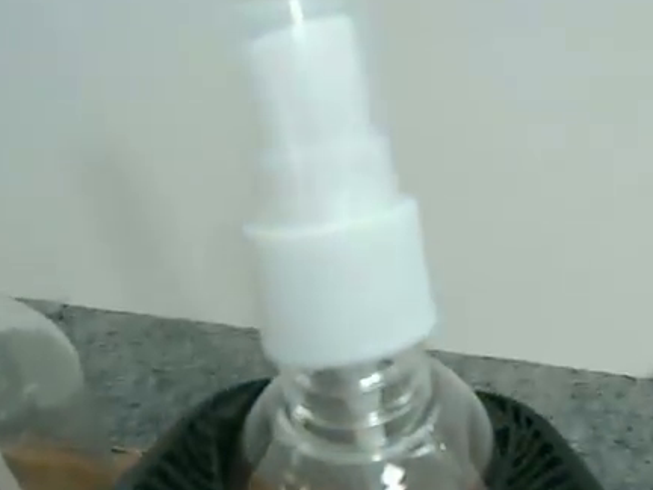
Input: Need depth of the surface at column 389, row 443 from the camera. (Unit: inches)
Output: approx. 3.8 in
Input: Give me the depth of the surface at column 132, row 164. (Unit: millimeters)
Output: approx. 268 mm
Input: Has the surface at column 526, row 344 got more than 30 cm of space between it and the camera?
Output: no
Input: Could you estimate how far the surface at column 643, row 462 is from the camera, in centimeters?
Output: approx. 20.5 cm
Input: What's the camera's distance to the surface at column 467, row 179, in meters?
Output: approx. 0.229 m
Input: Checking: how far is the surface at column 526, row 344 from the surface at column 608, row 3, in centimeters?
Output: approx. 12.1 cm
